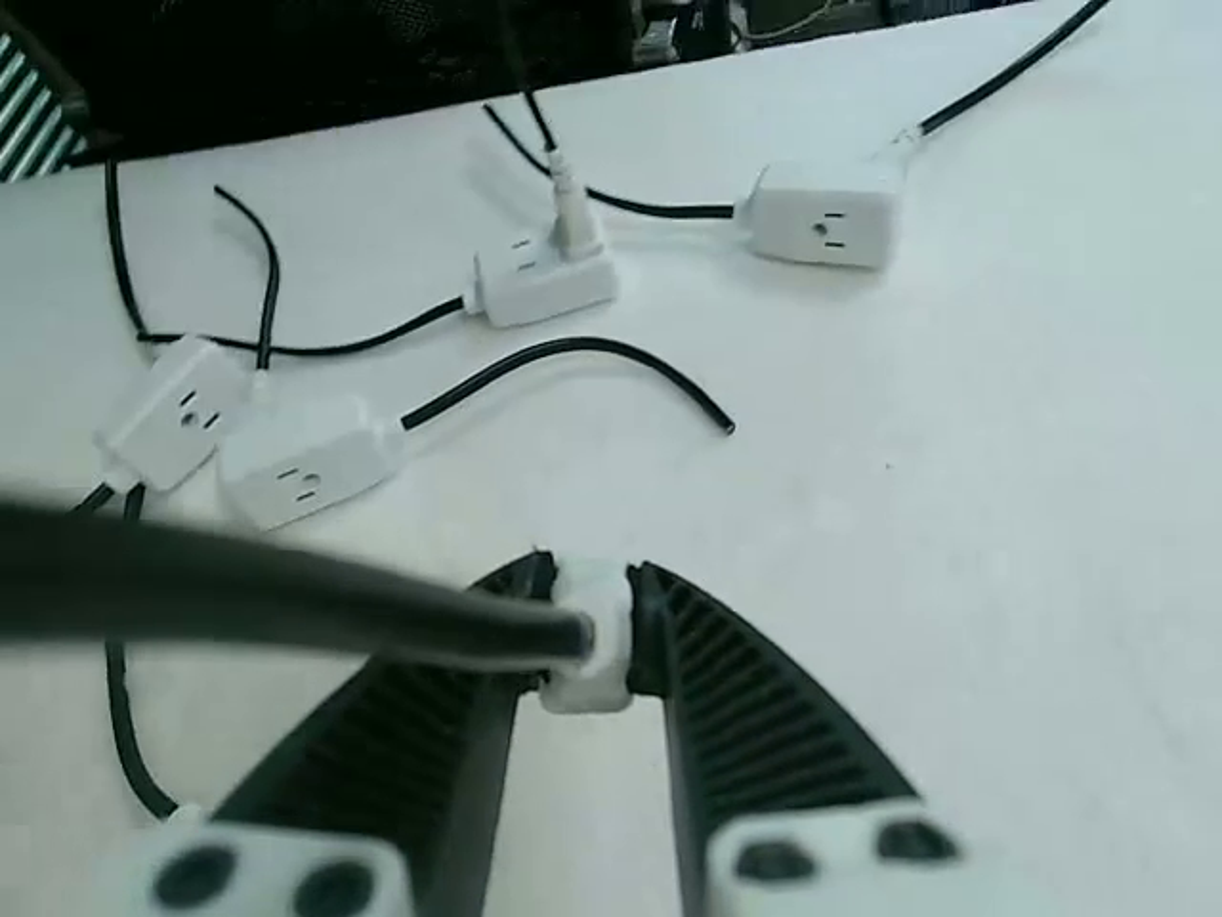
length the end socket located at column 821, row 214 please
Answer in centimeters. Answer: 4.7 centimeters.
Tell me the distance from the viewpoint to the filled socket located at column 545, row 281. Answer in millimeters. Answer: 284 millimeters.
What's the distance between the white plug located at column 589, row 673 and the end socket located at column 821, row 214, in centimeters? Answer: 19.6 centimeters.
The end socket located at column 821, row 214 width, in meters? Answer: 0.031 meters.
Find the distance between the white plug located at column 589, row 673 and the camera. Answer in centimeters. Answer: 11.8 centimeters.
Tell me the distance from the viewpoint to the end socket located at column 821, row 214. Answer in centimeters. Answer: 26.9 centimeters.
